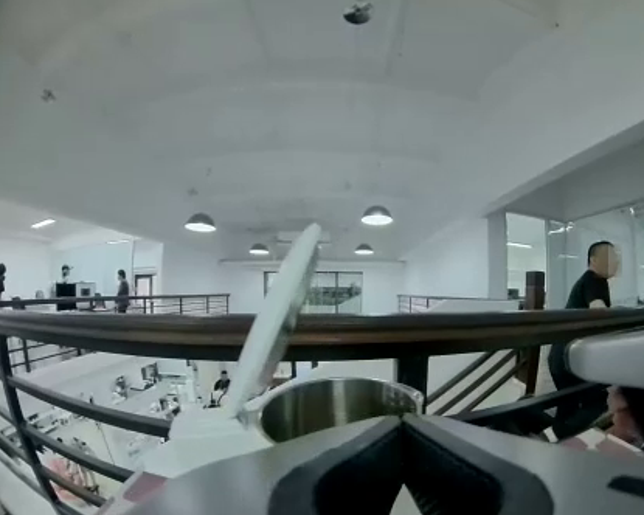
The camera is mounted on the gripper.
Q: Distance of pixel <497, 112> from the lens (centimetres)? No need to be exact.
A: 204 centimetres
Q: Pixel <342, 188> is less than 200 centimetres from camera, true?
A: no
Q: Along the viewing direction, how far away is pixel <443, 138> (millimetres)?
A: 3139 millimetres
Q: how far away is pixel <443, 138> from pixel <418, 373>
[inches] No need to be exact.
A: 150 inches
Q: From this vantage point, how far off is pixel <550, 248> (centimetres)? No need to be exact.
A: 266 centimetres
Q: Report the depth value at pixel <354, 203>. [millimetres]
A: 5095 millimetres
